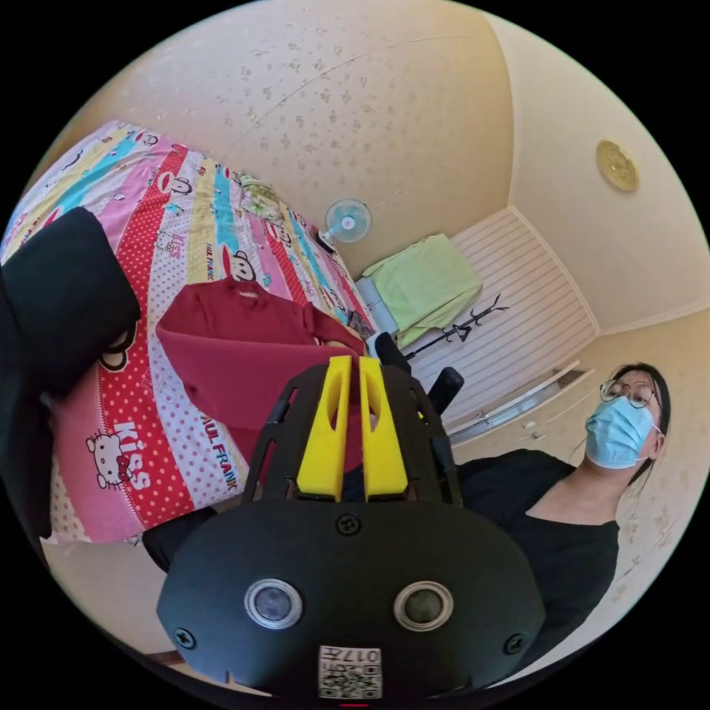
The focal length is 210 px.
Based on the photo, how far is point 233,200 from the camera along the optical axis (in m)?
0.798

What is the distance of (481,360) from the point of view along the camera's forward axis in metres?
2.450

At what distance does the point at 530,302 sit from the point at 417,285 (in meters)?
1.613

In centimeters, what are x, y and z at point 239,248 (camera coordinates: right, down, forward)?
(-48.1, -46.3, 69.5)

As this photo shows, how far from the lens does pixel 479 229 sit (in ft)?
7.925

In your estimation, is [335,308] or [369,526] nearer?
[369,526]

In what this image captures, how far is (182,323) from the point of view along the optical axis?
0.372 m

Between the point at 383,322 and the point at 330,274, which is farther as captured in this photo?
the point at 383,322

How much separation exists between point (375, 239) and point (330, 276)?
120.8 centimetres

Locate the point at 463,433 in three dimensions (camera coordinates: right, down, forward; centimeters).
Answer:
(112.4, 75.1, 198.8)

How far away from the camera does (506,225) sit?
2254 mm

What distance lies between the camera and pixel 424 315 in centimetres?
237.3

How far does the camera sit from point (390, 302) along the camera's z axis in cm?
249.5

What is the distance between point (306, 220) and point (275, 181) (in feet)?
1.595

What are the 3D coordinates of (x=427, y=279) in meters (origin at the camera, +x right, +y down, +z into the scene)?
(0.849, -1.006, 2.363)

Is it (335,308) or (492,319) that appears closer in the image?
(335,308)

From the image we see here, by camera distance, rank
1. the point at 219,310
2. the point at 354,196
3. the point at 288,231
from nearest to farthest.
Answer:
the point at 219,310 < the point at 288,231 < the point at 354,196

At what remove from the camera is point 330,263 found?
1.524 m

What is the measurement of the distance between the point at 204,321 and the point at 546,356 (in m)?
3.311

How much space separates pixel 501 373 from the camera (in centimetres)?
235.5

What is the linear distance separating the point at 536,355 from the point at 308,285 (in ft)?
9.347

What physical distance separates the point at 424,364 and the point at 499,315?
122.4 centimetres

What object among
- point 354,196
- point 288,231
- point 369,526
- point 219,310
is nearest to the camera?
point 369,526
